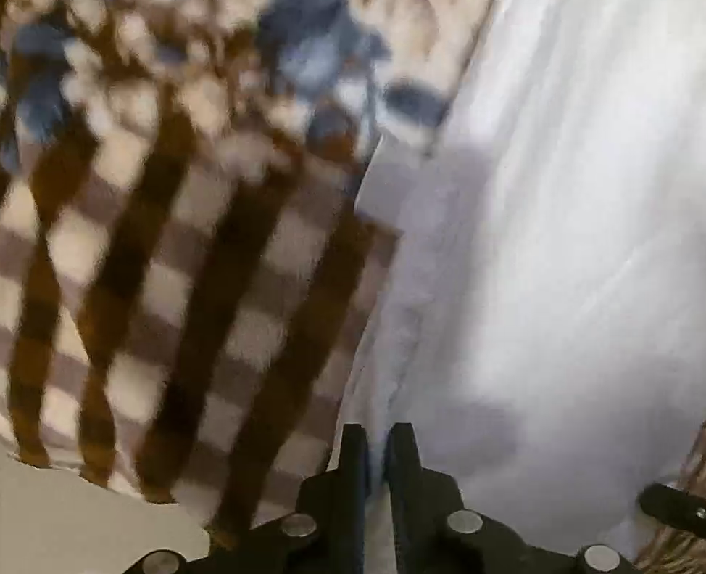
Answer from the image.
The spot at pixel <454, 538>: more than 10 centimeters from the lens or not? no
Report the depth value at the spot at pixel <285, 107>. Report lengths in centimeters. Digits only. 13.4
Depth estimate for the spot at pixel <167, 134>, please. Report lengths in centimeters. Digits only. 12.4
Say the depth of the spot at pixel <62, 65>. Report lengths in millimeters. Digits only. 110
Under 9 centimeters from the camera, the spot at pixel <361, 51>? no
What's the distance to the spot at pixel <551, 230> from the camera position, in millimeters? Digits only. 158
